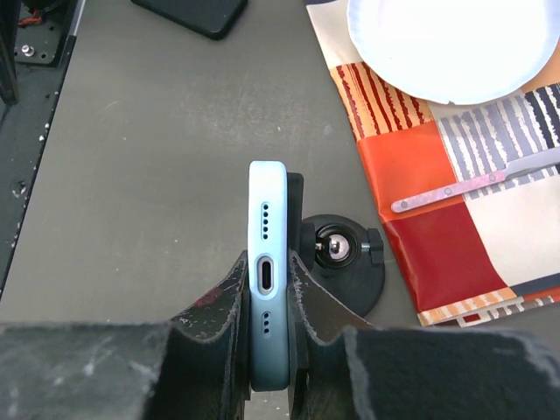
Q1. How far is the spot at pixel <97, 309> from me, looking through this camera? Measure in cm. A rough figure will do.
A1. roughly 37 cm

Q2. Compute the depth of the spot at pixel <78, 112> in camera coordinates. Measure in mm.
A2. roughly 421 mm

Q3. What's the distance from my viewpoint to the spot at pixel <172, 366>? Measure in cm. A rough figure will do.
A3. roughly 4 cm

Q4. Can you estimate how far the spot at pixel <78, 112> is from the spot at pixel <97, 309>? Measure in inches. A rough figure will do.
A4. roughly 9 in

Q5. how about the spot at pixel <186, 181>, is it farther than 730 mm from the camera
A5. no

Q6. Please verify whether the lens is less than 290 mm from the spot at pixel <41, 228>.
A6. no

